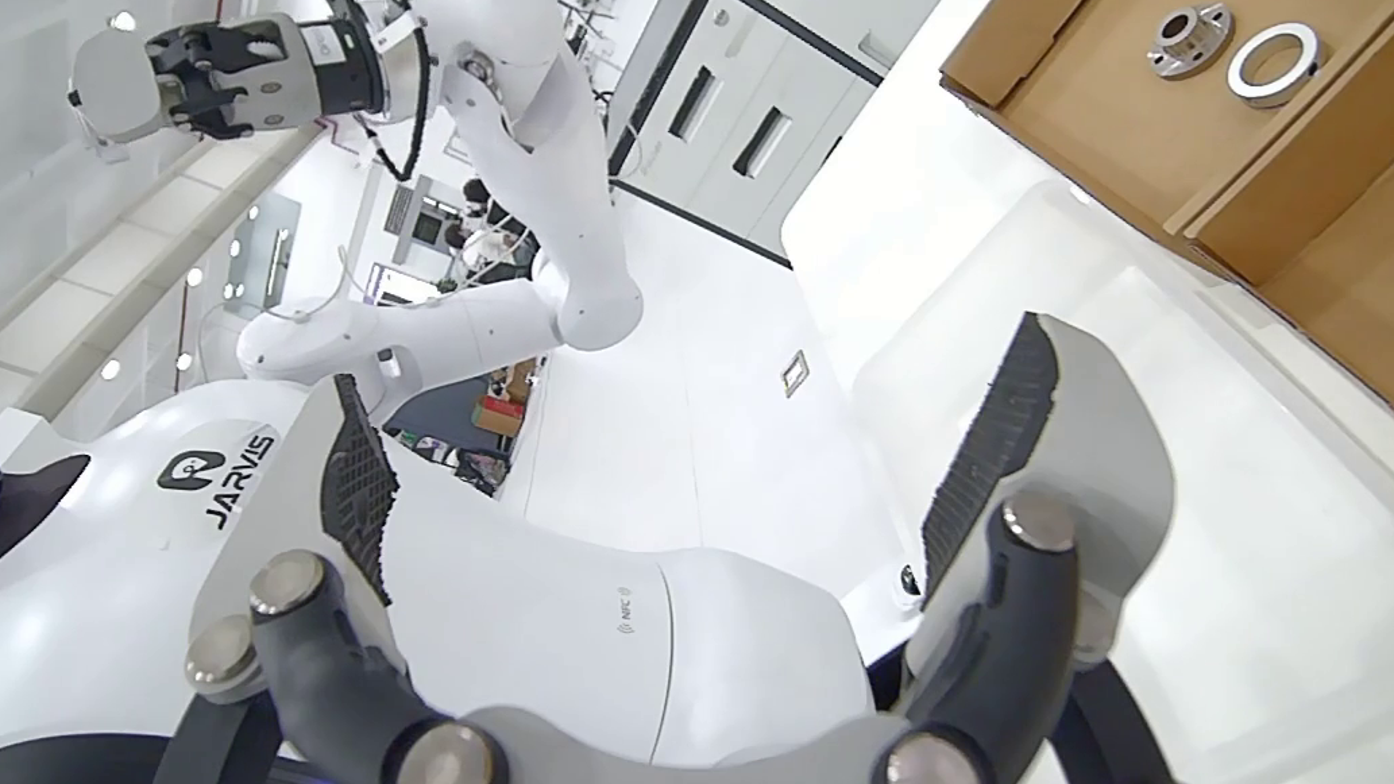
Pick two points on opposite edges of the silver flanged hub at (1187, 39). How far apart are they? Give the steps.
True span ≈ 6.0 cm
Edge pixels: (1156, 72), (1223, 4)
Span in the image = √((1223 - 1156)² + (72 - 4)²) = 95 px
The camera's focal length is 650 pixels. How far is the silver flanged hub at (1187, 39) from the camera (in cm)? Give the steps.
Depth = focal length · true span / span in the image = 650 · 6.0 / 95 = 41.1 cm
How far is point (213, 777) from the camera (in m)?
0.07
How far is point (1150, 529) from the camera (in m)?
0.07
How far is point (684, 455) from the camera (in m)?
3.01
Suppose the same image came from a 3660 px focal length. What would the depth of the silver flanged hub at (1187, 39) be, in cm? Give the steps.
Depth = focal length · true span / span in the image = 3660 · 6.0 / 95 = 231.2 cm
